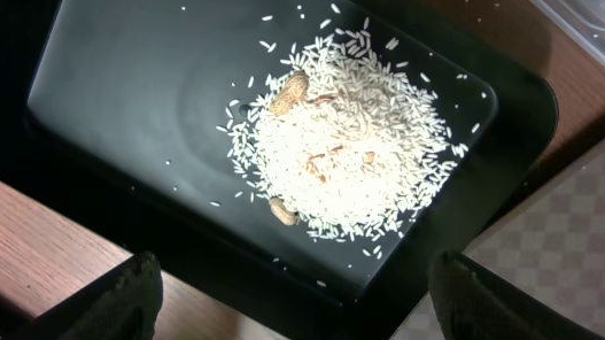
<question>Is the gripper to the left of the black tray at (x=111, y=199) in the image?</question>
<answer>no</answer>
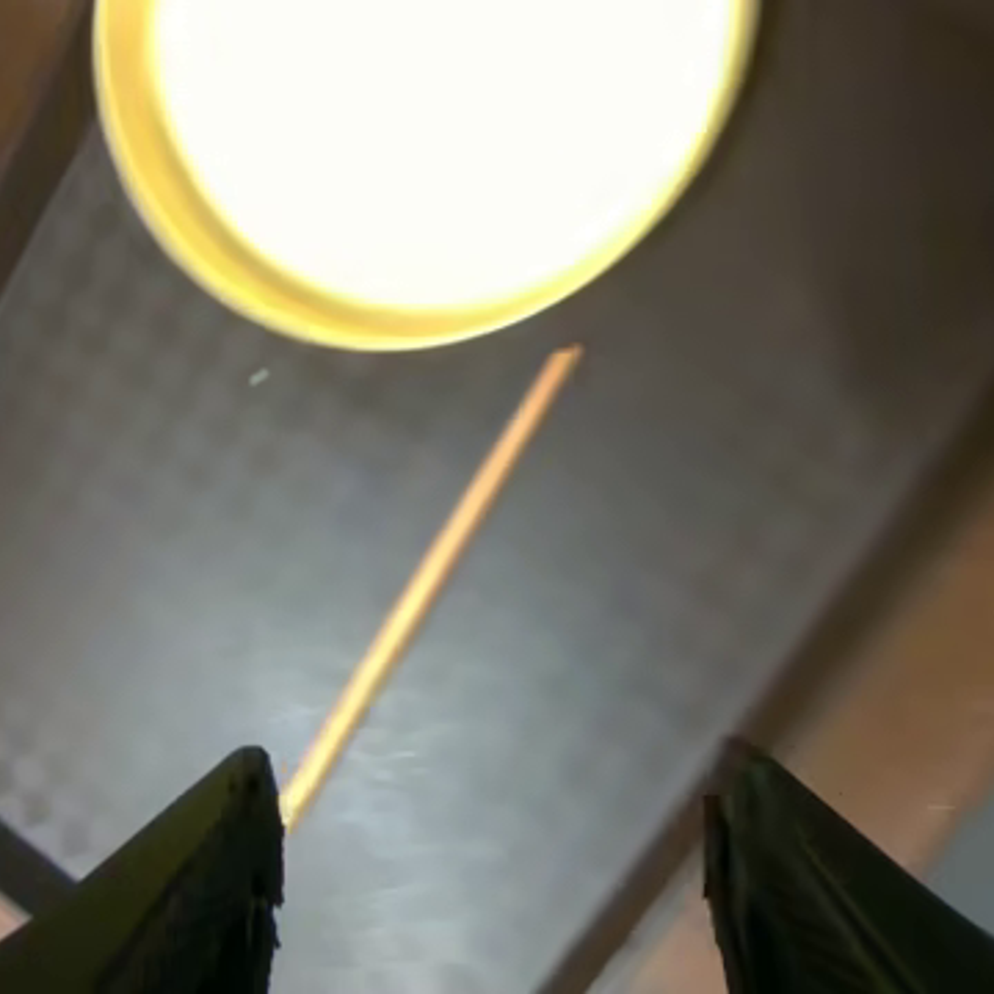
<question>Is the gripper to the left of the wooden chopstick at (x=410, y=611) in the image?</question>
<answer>no</answer>
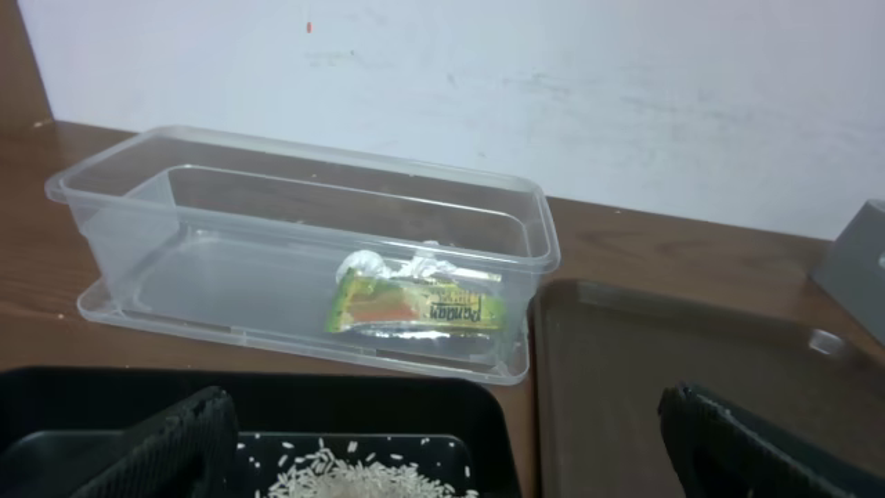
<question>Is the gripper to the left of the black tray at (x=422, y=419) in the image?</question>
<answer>no</answer>
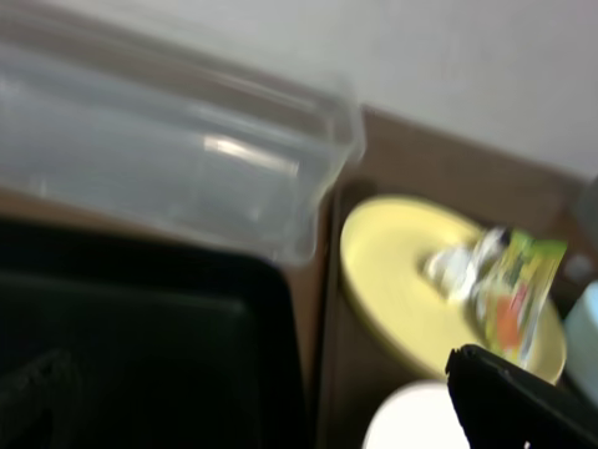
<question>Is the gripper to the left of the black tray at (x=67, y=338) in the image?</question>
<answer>no</answer>
